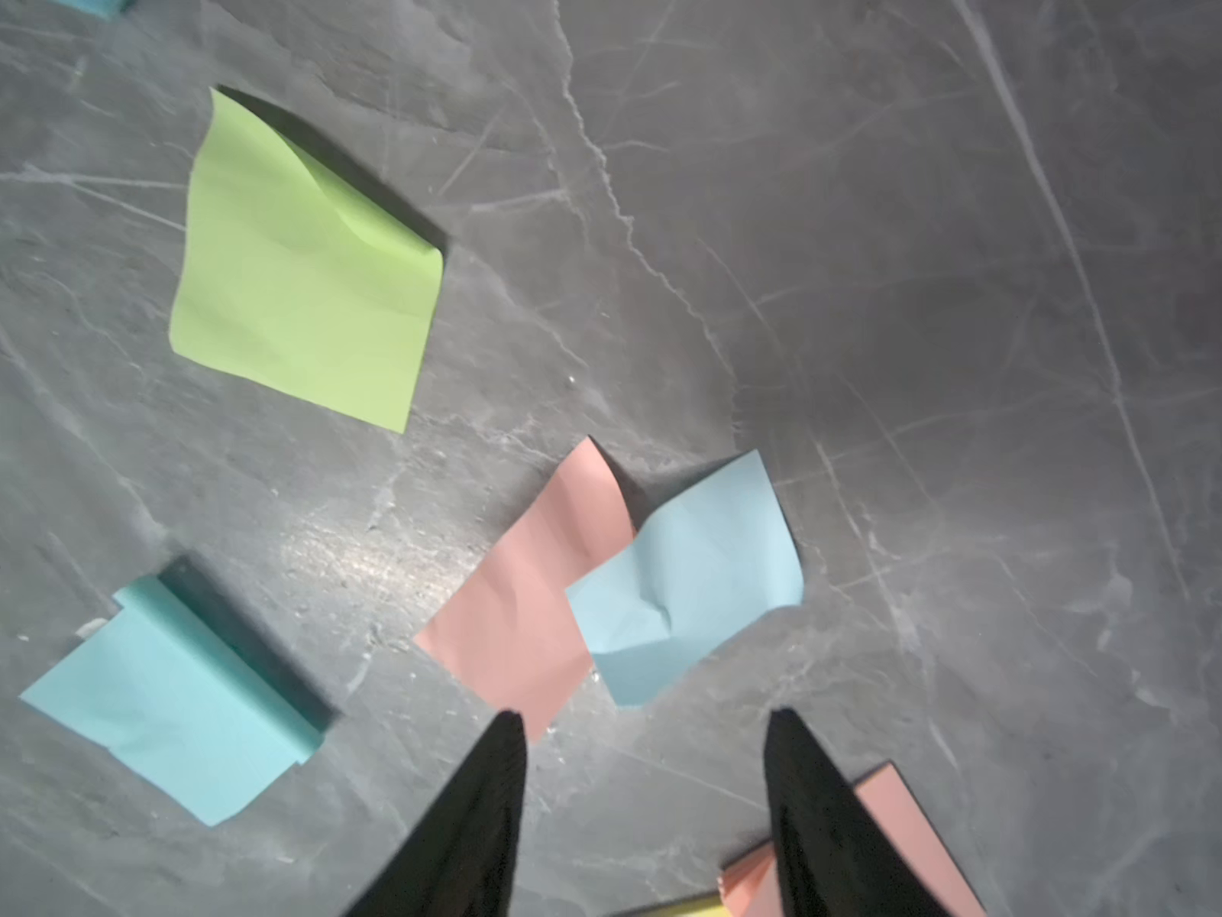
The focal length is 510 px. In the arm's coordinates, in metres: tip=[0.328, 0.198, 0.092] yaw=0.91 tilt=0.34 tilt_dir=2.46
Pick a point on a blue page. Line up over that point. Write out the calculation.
Blue page: pixel (708, 568)
Spot straight below the gripper: (632, 598)
Error right in the image ~ 0.024 m
Error up in the image ~ 0.005 m
Image right, in the arm's axes = (cos(yaw), sin(yaw)) = (cos(0.91), sin(0.91)) = (0.614, 0.790)
Image up, in the arm's axes = (-sin(yaw), cos(yaw)) = (-0.790, 0.614)
Move = error right * image right + error up * image up = 0.024 * (0.614, 0.790) + 0.005 * (-0.790, 0.614) = (0.011, 0.022) m
New position = tip + move = (0.328, 0.198) + (0.011, 0.022) = (0.339, 0.220) m
Length of the move = sqrt(0.011**2 + 0.022**2) = 0.025 m
Already lined up (within 0.02 m)? 0.025 >= 0.02, so no
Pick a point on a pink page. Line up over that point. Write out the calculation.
Pink page: pixel (504, 638)
Spot straight below the gripper: (632, 598)
Error right in the image ~ -0.039 m
Error up in the image ~ -0.013 m
Image right, in the arm's axes = (cos(yaw), sin(yaw)) = (cos(0.91), sin(0.91)) = (0.614, 0.790)
Image up, in the arm's axes = (-sin(yaw), cos(yaw)) = (-0.790, 0.614)
Move = error right * image right + error up * image up = -0.039 * (0.614, 0.790) + (-0.013) * (-0.790, 0.614) = (-0.014, -0.039) m
New position = tip + move = (0.328, 0.198) + (-0.014, -0.039) = (0.314, 0.159) m
Length of the move = sqrt((-0.014)**2 + (-0.039)**2) = 0.041 m
Already lined up (within 0.02 m)? 0.041 >= 0.02, so no
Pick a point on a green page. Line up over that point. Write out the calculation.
Green page: pixel (311, 284)
Spot straight below the gripper: (632, 598)
Error right in the image ~ -0.100 m
Error up in the image ~ 0.087 m
Image right, in the arm's axes = (cos(yaw), sin(yaw)) = (cos(0.91), sin(0.91)) = (0.614, 0.790)
Image up, in the arm's axes = (-sin(yaw), cos(yaw)) = (-0.790, 0.614)
Move = error right * image right + error up * image up = -0.100 * (0.614, 0.790) + 0.087 * (-0.790, 0.614) = (-0.130, -0.026) m
New position = tip + move = (0.328, 0.198) + (-0.130, -0.026) = (0.198, 0.172) m
Length of the move = sqrt((-0.130)**2 + (-0.026)**2) = 0.133 m
Already lined up (within 0.02 m)? 0.133 >= 0.02, so no
